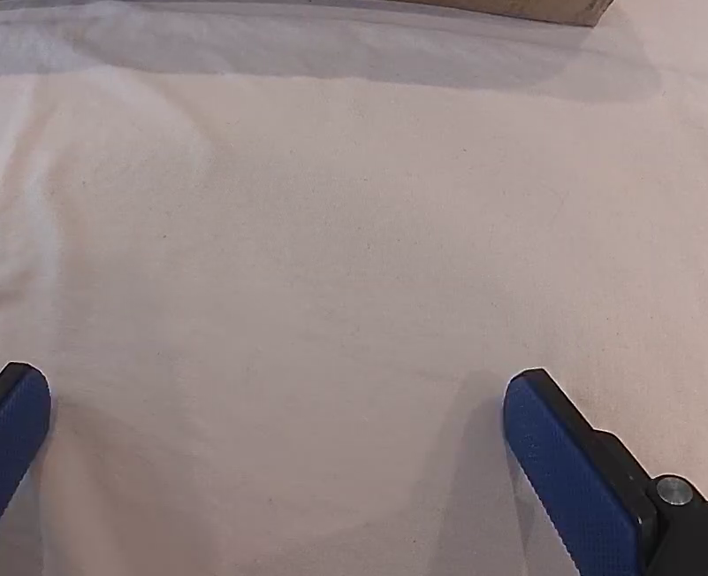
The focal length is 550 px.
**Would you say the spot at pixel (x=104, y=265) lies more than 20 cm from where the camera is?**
no

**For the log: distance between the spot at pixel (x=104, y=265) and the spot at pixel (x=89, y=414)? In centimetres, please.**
approx. 3.6 cm

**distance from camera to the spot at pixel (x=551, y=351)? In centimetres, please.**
approx. 12.3 cm

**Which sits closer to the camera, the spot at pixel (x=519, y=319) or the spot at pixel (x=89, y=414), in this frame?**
the spot at pixel (x=89, y=414)

